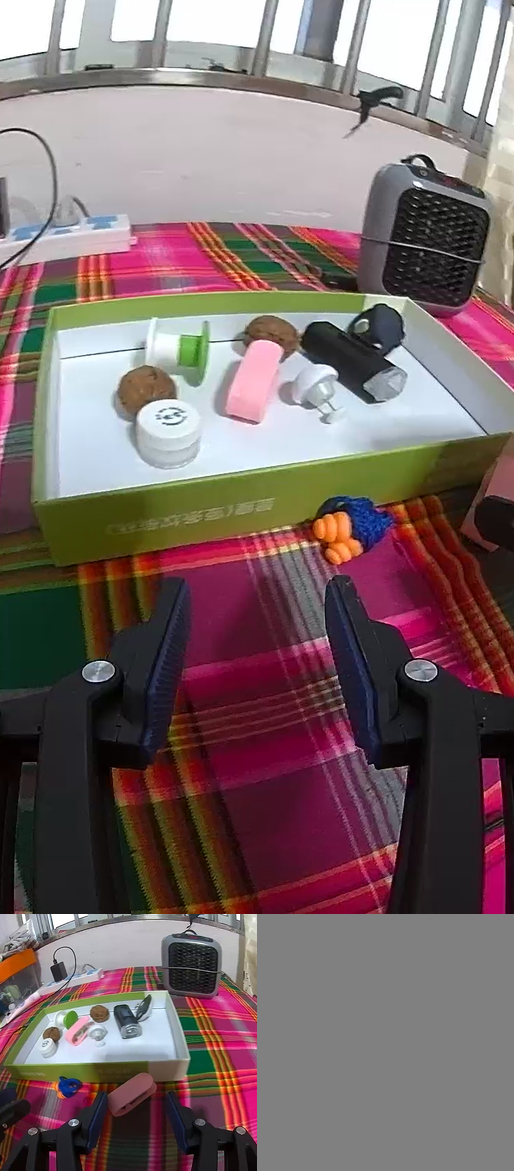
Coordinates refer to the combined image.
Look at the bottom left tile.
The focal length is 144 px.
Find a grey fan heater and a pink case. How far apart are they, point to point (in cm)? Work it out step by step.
Grey fan heater: at (191, 965), depth ≈ 20.5 cm
Pink case: at (132, 1094), depth ≈ 11.7 cm
Difference across the image ≈ 22.1 cm
Depth difference = 20.5 − 11.7 = 8.8 cm
Total distance = √(difference across the image² + depth difference²) = √(22.1² + 8.8²) = 23.8 cm
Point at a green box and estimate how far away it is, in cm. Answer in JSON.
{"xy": [80, 1071], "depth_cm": 13.6}
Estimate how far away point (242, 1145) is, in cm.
4.9
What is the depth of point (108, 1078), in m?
0.143
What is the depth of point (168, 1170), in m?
0.091
